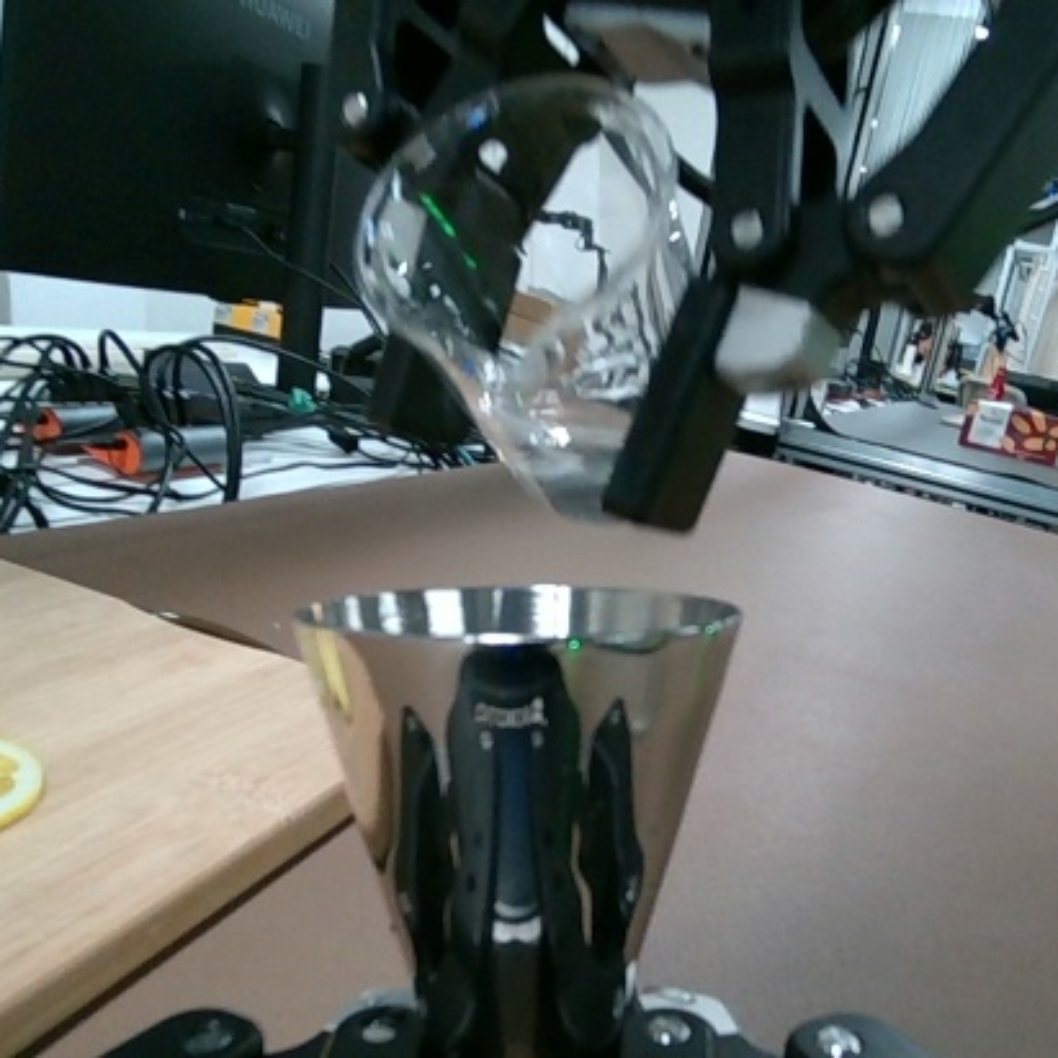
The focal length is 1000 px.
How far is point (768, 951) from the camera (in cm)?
30.2
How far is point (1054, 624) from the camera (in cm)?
77.5
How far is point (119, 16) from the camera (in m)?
0.78
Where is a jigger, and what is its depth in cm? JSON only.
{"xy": [518, 727], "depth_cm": 8.3}
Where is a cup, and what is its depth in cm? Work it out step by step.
Pixel: (518, 238)
Endpoints: (466, 408), (589, 77)
Apparent span = sqrt((589 - 466)^2 + (408 - 77)^2) = 353 px
True span ≈ 6.1 cm
Depth = focal length * true span / apparent span = 1000 * 6.1 / 353 = 17.3 cm
